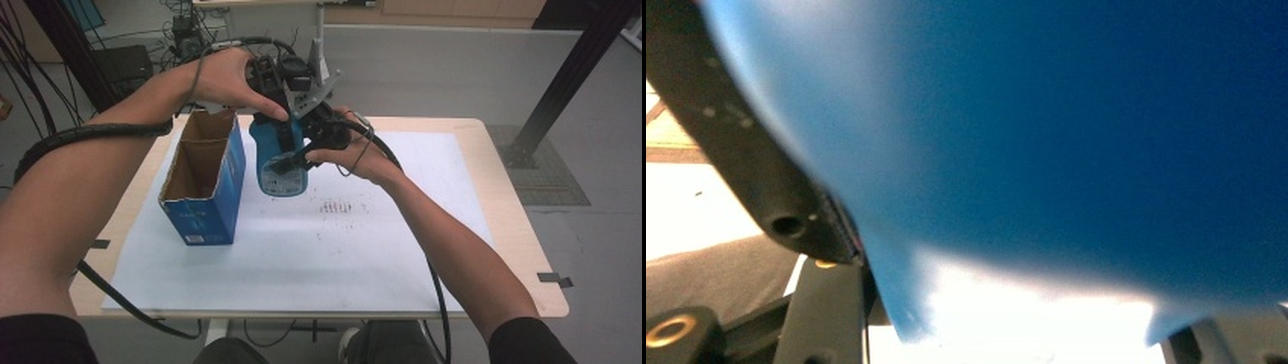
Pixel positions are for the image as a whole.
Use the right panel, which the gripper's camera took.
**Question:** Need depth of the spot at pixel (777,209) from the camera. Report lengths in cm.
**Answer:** Maybe 5.4 centimeters.

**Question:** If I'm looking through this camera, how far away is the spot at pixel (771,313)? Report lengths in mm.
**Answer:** The depth is 67 millimeters.

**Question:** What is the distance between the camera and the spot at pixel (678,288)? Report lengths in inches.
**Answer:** Around 14.7 inches.

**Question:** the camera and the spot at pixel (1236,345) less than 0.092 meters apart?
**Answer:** Yes

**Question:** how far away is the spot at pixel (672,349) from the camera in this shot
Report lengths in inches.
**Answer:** Depth: 2.1 inches.

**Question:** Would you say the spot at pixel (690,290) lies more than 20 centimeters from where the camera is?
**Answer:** Yes

